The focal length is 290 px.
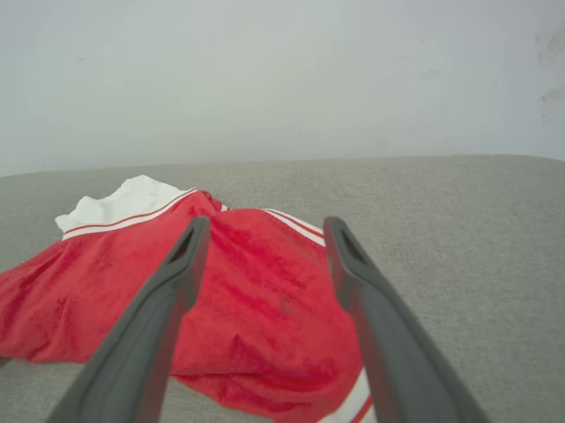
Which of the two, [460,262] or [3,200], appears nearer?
[460,262]

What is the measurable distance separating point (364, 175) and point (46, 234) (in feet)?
1.394

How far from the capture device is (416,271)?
26.0 centimetres

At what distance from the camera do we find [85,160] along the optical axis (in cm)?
69.3

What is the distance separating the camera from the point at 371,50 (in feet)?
1.624

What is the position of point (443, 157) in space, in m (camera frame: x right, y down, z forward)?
(0.234, -0.080, 0.430)

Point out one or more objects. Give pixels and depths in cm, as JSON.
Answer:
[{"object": "garment", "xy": [241, 294], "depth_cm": 21.7}]

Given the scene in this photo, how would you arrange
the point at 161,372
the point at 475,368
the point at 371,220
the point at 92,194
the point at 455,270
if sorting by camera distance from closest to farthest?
the point at 161,372 < the point at 475,368 < the point at 455,270 < the point at 371,220 < the point at 92,194

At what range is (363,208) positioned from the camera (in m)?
0.333

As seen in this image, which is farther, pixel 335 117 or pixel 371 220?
pixel 335 117

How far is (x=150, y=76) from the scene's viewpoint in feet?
1.801

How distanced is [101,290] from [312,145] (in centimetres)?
48.5

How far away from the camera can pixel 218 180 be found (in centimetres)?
41.5

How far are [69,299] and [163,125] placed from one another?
47.4 centimetres

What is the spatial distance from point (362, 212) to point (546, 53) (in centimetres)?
45.8

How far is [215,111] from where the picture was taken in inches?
23.06

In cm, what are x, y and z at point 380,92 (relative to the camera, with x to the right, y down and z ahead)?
(18.0, -22.1, 53.8)

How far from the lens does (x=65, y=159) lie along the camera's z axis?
0.700m
